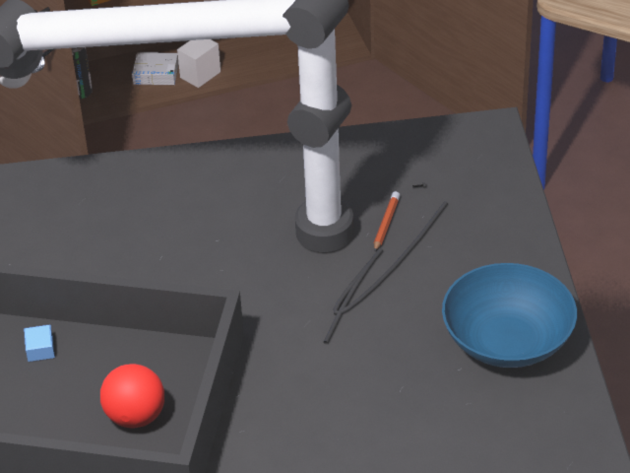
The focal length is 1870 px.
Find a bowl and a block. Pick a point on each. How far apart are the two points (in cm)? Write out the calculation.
Bowl: pixel (509, 314), depth ≈ 221.0 cm
Block: pixel (38, 343), depth ≈ 217.4 cm
Offset across the image ≈ 55.2 cm
Depth offset = 221.0 − 217.4 = 3.6 cm
Straight-line distance = √(offset across the image² + depth offset²) = √(55.2² + 3.6²) = 55.3 cm
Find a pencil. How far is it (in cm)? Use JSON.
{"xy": [386, 220], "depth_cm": 232.6}
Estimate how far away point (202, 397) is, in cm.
204.0
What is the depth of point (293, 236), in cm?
232.4
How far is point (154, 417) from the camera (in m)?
2.081
